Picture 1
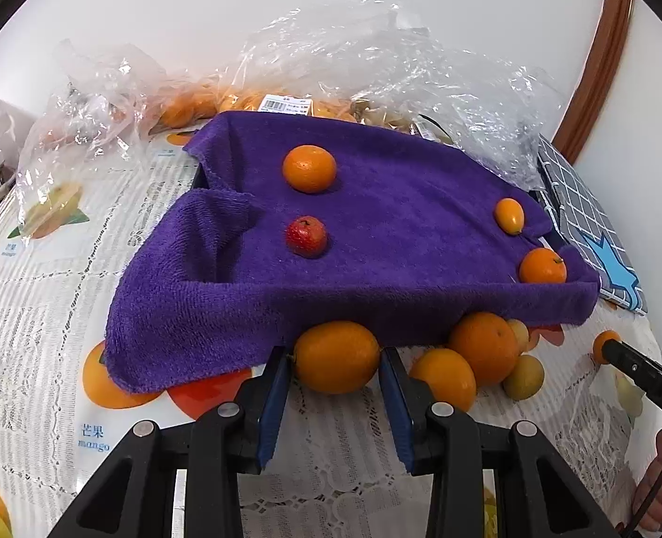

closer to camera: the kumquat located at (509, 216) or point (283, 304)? Looks like point (283, 304).
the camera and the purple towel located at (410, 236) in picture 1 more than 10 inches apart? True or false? False
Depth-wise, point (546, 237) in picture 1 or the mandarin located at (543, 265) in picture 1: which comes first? The mandarin located at (543, 265) in picture 1 is closer.
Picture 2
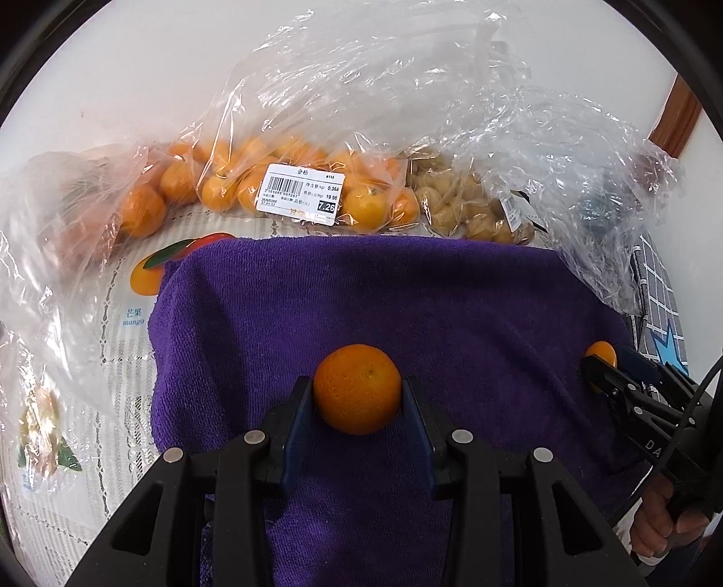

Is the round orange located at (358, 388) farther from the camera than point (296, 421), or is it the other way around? The round orange located at (358, 388) lies farther out.
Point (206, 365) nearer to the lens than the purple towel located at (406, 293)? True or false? True
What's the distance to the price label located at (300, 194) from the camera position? I'd estimate 6.9 inches.
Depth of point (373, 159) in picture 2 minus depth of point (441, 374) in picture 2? Point (373, 159) in picture 2 is 1.4 inches farther back.
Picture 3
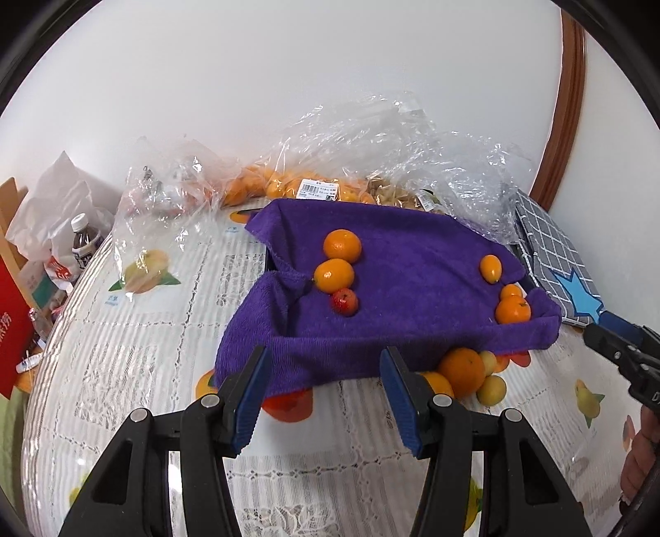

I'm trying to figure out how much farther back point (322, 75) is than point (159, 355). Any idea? 6.1 inches more distance.
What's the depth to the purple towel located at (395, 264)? 11.1 inches from the camera.
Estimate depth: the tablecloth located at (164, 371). It's 6.2 inches away.
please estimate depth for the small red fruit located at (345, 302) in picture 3 Somewhere near 8.2 inches.
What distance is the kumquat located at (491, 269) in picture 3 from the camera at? Its depth is about 10.9 inches.
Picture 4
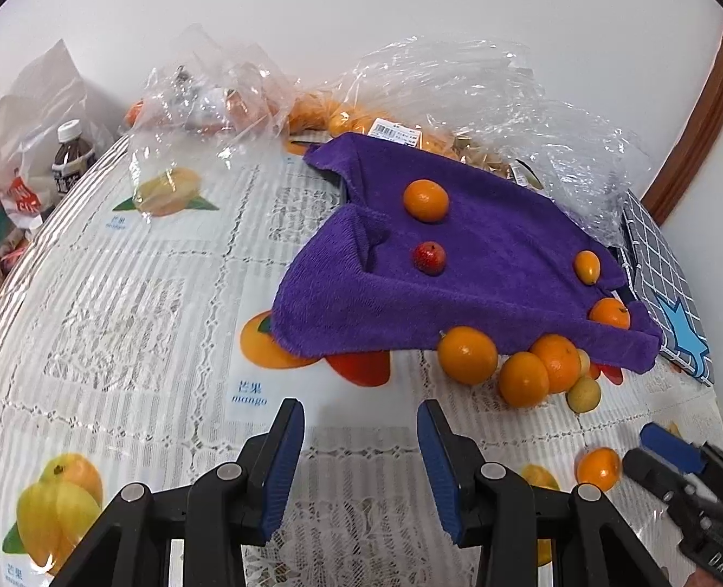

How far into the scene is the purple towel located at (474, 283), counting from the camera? The depth is 9.8 inches.
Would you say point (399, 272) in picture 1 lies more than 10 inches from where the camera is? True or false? False
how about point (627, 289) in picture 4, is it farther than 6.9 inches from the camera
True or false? True
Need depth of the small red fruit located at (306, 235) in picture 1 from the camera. The camera is 6.2 inches from the small red fruit located at (306, 235) in picture 1.
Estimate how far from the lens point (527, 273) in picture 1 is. I'd estimate 7.6 inches.
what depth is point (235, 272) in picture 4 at Close to 7.7 inches.
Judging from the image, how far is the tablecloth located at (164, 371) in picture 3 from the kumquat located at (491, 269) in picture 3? They're about 14.4 inches apart.
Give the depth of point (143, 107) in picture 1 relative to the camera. About 8.0 inches.
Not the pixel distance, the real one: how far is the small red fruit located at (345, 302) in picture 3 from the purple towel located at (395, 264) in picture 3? Just about 4.2 inches.
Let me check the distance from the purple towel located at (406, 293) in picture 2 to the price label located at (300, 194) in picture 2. It's about 3.8 inches.
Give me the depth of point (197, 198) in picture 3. Approximately 10.5 inches.
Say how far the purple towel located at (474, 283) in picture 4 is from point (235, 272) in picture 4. Around 6.8 inches, point to point.
